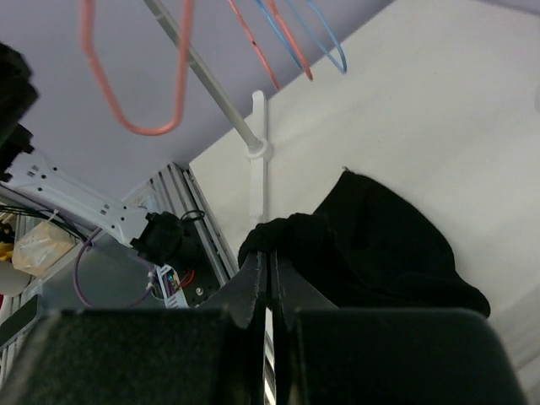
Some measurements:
> How far from the camera would you say point (333, 94) is in centimetres? A rough figure will do. Just the number.
73
> what is distance of point (435, 21) to the camera
Give it in centimetres. A rough figure will do. Just the number.
70
> distance from point (218, 274) to point (435, 21) in centimetres? A rough figure will do. Just the number.
70
> how far between point (333, 94) and point (124, 75)
Give it in centimetres. A rough figure will do. Just the number.
45
> From this vantage point, how far off is point (454, 25) in centimetres? A rough figure will do. Just the number.
67
> what's the real distance point (129, 106) to point (454, 25)
Give it in centimetres. A rough figure will do. Just the number.
71
